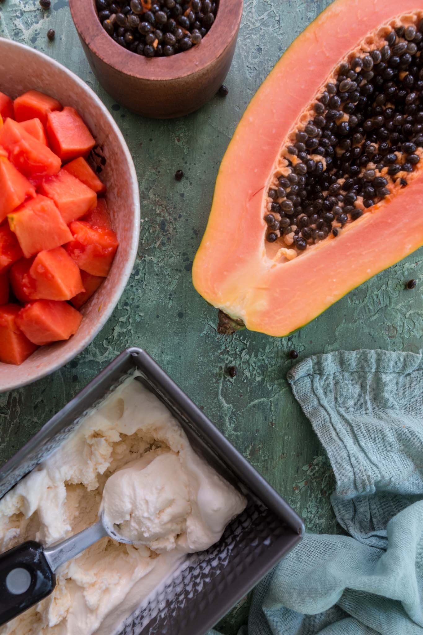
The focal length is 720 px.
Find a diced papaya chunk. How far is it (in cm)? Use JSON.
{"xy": [48, 321], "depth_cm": 34.5}
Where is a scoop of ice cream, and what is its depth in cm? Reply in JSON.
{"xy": [148, 501], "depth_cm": 35.4}
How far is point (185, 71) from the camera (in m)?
0.351
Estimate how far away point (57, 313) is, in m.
0.352
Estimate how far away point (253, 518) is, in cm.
35.4
